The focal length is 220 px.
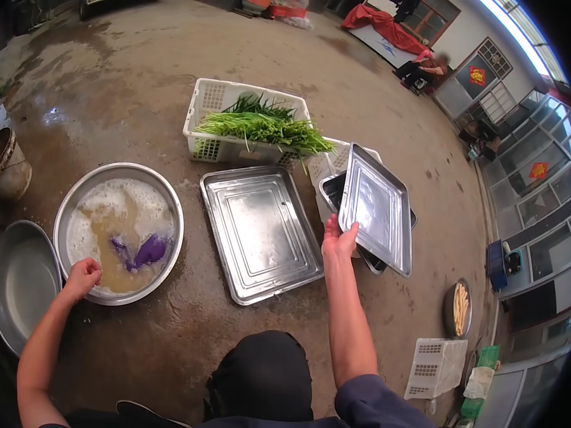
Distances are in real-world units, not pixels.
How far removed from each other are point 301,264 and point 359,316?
0.368 m

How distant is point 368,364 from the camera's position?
0.983ft

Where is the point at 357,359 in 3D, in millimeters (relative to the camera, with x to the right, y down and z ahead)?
(135, 253, 310)

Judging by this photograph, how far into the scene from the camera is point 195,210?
0.657 m

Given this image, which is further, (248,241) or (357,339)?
(248,241)

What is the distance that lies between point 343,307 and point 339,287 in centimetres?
4.3

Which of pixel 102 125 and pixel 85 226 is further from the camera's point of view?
pixel 102 125

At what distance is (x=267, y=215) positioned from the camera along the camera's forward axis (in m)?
0.748

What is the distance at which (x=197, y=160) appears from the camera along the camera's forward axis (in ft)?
2.353

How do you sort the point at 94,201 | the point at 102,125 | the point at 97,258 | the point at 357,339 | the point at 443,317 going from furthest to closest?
the point at 443,317
the point at 102,125
the point at 94,201
the point at 97,258
the point at 357,339

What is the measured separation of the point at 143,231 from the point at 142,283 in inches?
5.64

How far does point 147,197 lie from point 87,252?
9.75 inches

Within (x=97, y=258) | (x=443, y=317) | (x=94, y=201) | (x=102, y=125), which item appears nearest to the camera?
(x=97, y=258)

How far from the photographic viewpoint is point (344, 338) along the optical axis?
0.345 metres

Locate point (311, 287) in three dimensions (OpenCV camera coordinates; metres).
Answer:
(0.093, 0.248, 0.718)

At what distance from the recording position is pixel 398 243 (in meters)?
0.680

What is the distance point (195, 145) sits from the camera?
65.4 cm

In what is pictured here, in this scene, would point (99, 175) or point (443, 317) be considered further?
point (443, 317)

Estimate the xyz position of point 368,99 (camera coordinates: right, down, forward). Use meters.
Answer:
(0.697, -0.933, 1.526)

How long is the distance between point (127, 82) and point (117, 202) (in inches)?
28.35

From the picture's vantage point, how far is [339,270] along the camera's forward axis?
43.0 cm

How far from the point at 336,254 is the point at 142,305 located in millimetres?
530

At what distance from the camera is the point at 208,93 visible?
758mm
